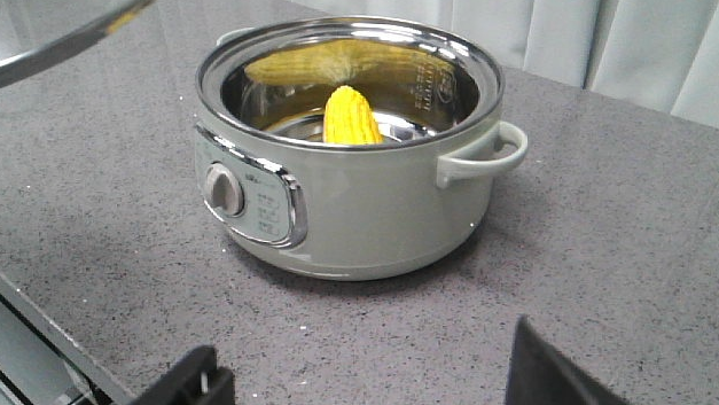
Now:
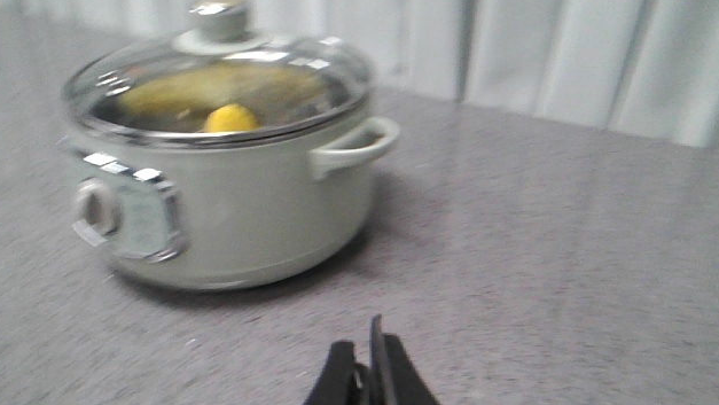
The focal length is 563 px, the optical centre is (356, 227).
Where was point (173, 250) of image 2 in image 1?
[291, 240]
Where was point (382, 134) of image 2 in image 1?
[511, 141]
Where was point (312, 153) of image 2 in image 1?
[439, 160]
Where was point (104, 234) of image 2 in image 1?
[227, 215]
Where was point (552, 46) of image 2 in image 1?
[700, 40]
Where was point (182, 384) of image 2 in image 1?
[294, 372]
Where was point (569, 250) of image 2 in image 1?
[698, 278]
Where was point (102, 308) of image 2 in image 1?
[221, 281]
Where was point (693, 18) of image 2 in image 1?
out of view
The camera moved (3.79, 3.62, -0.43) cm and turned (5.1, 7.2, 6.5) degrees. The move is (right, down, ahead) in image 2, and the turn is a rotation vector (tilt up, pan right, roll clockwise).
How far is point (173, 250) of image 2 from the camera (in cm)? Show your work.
In image 1: (291, 240)
Lens distortion: small
Without the rotation = (291, 240) rotated by (-5.1, -7.2, -6.5) degrees = (222, 303)
Shift in y = 303 - 250 = 53 px
Pixels from centre = 303 - 227 = 76 px
Depth = (focal length · move down - pixels from centre · move ahead) / shift = (563 · 3.62 - 76 · (-0.43)) / 53 = (2038.06 - (-32.68)) / 53 = 2070.74 / 53 = 39.1 cm
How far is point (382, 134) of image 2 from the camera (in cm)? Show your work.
In image 1: (511, 141)
Lens distortion: small
Without the rotation = (511, 141) rotated by (-5.1, -7.2, -6.5) degrees = (428, 181)
Shift in y = 181 - 134 = 47 px
Pixels from centre = 181 - 227 = -46 px
Depth = (focal length · move down - pixels from centre · move ahead) / shift = (563 · 3.62 - (-46) · (-0.43)) / 47 = (2038.06 - 19.78) / 47 = 2018.28 / 47 = 42.9 cm
